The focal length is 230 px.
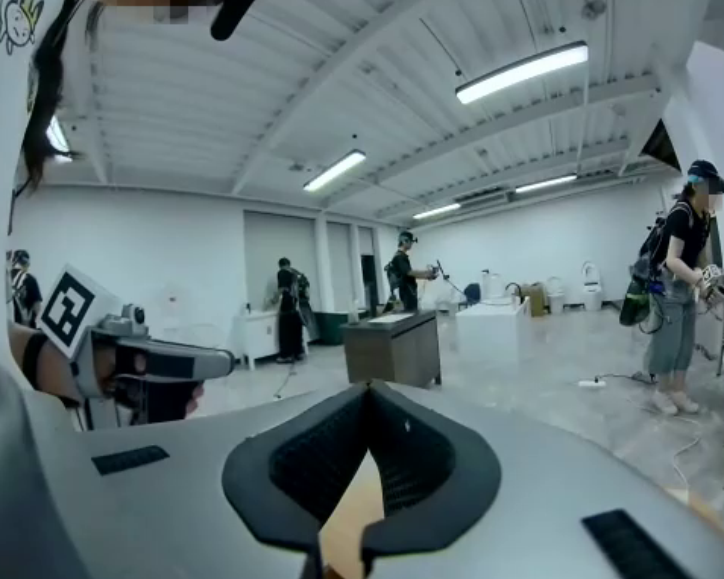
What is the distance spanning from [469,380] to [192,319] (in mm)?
3694

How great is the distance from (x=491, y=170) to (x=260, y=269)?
463.5 centimetres

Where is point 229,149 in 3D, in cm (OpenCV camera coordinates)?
(-174.1, -179.1, 244.8)

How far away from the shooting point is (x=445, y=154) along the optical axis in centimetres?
270.2

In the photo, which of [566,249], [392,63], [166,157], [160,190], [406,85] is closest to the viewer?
[392,63]

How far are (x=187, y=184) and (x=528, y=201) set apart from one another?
644.7 cm

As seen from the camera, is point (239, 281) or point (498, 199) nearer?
point (239, 281)

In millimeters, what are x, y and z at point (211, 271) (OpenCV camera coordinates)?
(-2358, -257, 3235)

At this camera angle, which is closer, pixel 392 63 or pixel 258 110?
pixel 392 63

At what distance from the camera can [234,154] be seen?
2.574 meters

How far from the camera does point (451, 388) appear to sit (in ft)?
6.603

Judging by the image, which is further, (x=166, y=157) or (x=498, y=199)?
(x=498, y=199)

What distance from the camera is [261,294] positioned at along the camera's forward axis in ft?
12.740

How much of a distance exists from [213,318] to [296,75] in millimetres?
3345

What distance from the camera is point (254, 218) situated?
388.4cm

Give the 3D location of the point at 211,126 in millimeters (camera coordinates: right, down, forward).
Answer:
(-1719, -1798, 1963)

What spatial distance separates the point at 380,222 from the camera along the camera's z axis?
547.2 centimetres

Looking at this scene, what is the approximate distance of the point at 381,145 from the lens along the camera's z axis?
2.782 m

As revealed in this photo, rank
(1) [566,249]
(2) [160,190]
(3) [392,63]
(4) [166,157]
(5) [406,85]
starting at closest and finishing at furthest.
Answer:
(3) [392,63]
(5) [406,85]
(4) [166,157]
(2) [160,190]
(1) [566,249]

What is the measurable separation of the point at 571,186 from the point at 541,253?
156.8 centimetres

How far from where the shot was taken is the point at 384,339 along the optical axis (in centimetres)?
155.1

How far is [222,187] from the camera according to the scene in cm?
321.2

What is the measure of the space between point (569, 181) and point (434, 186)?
2.901 m
